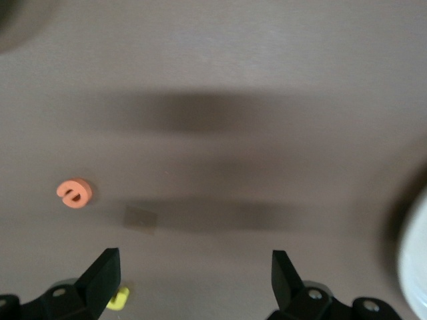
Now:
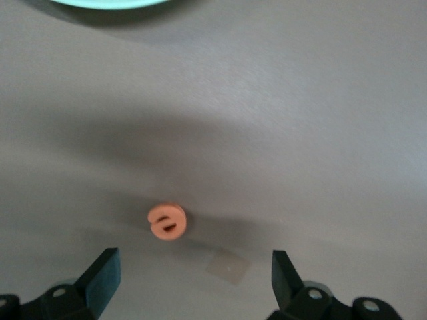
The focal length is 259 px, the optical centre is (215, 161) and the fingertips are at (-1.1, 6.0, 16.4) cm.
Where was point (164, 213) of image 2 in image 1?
[67, 187]
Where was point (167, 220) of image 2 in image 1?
[72, 192]
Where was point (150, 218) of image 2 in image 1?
[58, 192]
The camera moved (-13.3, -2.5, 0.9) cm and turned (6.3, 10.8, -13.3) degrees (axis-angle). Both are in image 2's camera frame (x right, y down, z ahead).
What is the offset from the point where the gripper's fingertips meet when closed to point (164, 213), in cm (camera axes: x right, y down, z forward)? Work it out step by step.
In image 1: (67, 187)
Lens distortion: small
Without the rotation = (67, 187) rotated by (-6.3, -10.8, 13.3) degrees = (-14, 175)
Parallax in x = -14 - 164 = -178 px
Pixels from centre = -14 - 215 = -229 px
Depth = (focal length × move right - pixels from centre × move ahead) / parallax = (259 × (-13.3) - (-229) × 0.9) / (-178) = (-3444.7 - (-206.1)) / (-178) = -3238.6 / (-178) = 18.2 cm
Right of the camera = (x - centre x) × depth / focal length = (164 - 215) × 18.2 / 259 = -3.6 cm
Down from the camera = (y - centre y) × depth / focal length = (213 - 161) × 18.2 / 259 = 3.7 cm
Offset = (right, down, depth) - fingertips = (-3.6, 3.7, 18.2) - (-1.1, 6.0, 16.4) = (-2.5, -2.3, 1.8) cm
Between the fingers? no
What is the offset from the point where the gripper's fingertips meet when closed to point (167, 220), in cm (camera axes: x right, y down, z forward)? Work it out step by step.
In image 1: (72, 192)
Lens distortion: small
Without the rotation = (72, 192) rotated by (-6.3, -10.8, 13.3) degrees = (-10, 182)
Parallax in x = -10 - 167 = -177 px
Pixels from centre = -10 - 215 = -225 px
Depth = (focal length × move right - pixels from centre × move ahead) / parallax = (259 × (-13.3) - (-225) × 0.9) / (-177) = (-3444.7 - (-202.5)) / (-177) = -3242.2 / (-177) = 18.3 cm
Right of the camera = (x - centre x) × depth / focal length = (167 - 215) × 18.3 / 259 = -3.4 cm
Down from the camera = (y - centre y) × depth / focal length = (220 - 161) × 18.3 / 259 = 4.2 cm
Offset = (right, down, depth) - fingertips = (-3.4, 4.2, 18.3) - (-1.1, 6.0, 16.4) = (-2.3, -1.8, 1.9) cm
Between the fingers? no
